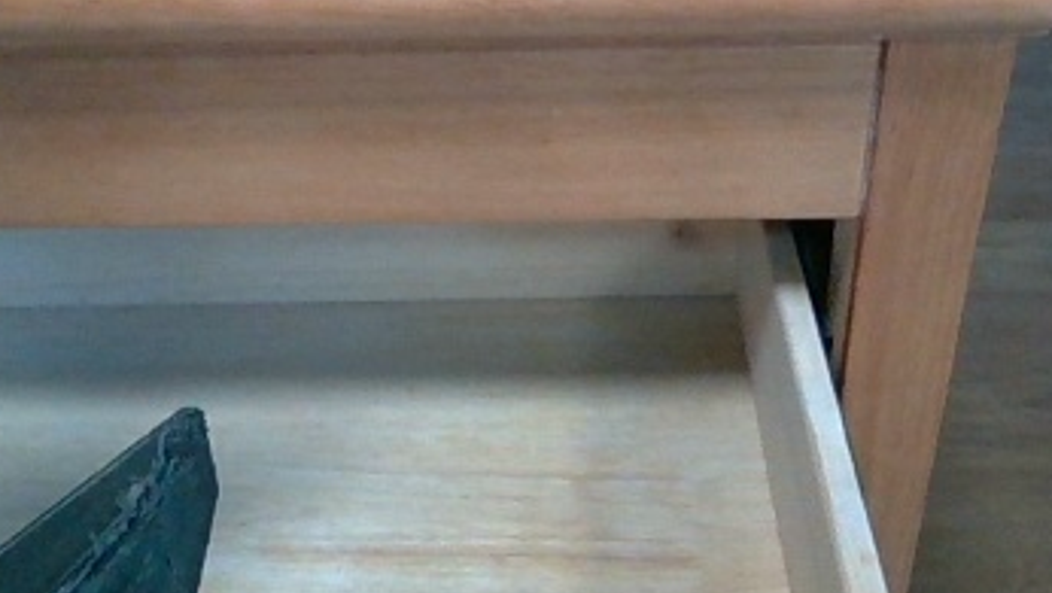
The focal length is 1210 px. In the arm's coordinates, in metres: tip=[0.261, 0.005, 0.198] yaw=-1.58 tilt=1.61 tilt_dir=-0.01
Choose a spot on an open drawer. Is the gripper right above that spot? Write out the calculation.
Open drawer: at (527, 491)
Going straight down, the gripper lands: below the picture
Gap right in the picture ≈ -0.037 m
Gap up in the picture ≈ 0.236 m
Picture right, in the arm's axes = (cos(yaw), sin(yaw)) = (cos(-1.58), sin(-1.58)) = (-0.009, -1.000)
Picture up, in the arm's axes = (-sin(yaw), cos(yaw)) = (1.000, -0.009)
Move = gap right × picture right + gap up × picture up = -0.037 × (-0.009, -1.000) + 0.236 × (1.000, -0.009) = (0.236, 0.035) m
Target = tip + move = (0.261, 0.005) + (0.236, 0.035) = (0.497, 0.040) m
Length of the move = √(0.236² + 0.035²) = 0.239 m
Lined up (within 0.02 m)? 0.239 ≥ 0.02, so no
